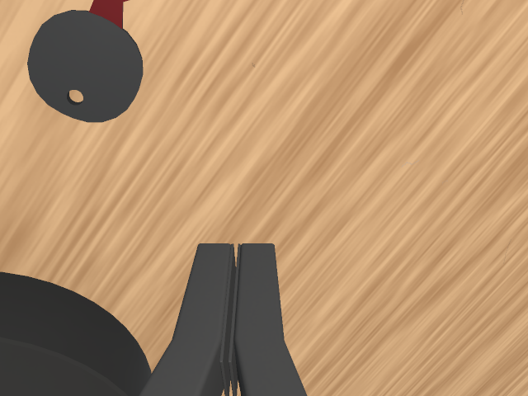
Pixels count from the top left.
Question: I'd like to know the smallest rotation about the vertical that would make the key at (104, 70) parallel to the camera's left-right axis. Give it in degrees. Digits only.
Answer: 60

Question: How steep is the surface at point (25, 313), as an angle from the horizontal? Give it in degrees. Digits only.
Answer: 87

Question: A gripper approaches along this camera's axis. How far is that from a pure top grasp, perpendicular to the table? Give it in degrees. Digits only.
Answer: 27

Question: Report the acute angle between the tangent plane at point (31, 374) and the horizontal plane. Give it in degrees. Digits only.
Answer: 0

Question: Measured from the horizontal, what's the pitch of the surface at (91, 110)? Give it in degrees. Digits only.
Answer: 0

